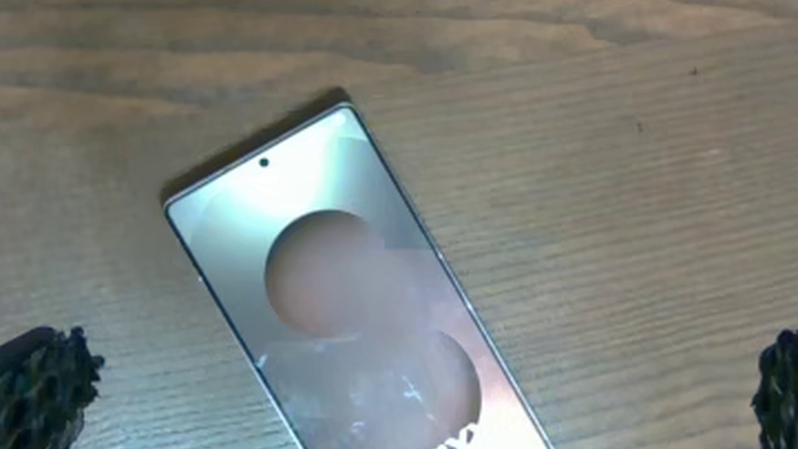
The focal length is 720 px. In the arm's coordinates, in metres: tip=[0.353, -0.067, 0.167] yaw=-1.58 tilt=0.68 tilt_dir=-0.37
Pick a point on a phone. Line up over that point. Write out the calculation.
Phone: at (328, 277)
Going straight down, the gripper lands at: (291, 294)
Offset right in the picture ≈ 0.013 m
Offset up in the picture ≈ 0.006 m
Picture right, in the arm's axes = (cos(yaw), sin(yaw)) = (cos(-1.58), sin(-1.58)) = (-0.009, -1.000)
Picture up, in the arm's axes = (-sin(yaw), cos(yaw)) = (1.000, -0.009)
Move = offset right × picture right + offset up × picture up = 0.013 × (-0.009, -1.000) + 0.006 × (1.000, -0.009) = (0.006, -0.013) m
Goal = tip + move = (0.353, -0.067) + (0.006, -0.013) = (0.359, -0.080) m
Length of the move = √(0.006² + (-0.013)²) = 0.014 m
Lined up to begin with (within 0.02 m)? 0.014 < 0.02, so yes
